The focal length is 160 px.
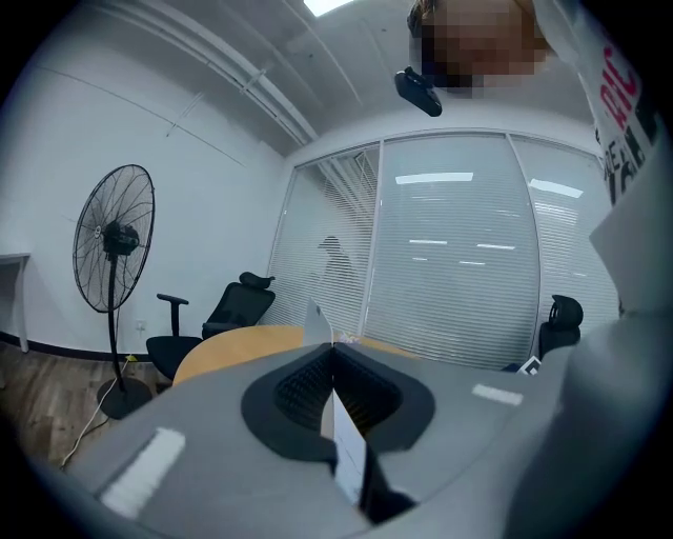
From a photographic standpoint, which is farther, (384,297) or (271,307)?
(271,307)

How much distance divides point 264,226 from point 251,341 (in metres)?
1.425

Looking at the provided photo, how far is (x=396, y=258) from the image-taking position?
0.999 metres

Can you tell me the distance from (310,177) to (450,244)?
1.508 meters

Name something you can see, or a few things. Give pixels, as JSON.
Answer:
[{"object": "thin sheet", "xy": [348, 447]}]

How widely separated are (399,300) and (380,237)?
45.3 centimetres

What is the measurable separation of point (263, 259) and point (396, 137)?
181.3cm

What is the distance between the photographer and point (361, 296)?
1.074m

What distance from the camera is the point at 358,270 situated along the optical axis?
1.126m

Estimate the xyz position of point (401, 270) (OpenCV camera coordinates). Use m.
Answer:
(0.448, 0.020, 0.973)

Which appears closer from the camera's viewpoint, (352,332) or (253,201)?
(352,332)

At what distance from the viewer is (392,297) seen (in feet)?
3.184

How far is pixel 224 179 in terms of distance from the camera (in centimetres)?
130.3

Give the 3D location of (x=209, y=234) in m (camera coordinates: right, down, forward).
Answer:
(-1.133, -0.304, 1.247)

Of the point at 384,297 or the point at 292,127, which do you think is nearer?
the point at 384,297

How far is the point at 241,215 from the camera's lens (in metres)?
1.489

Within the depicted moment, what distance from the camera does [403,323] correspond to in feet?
2.962

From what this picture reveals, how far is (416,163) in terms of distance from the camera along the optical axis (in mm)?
1021
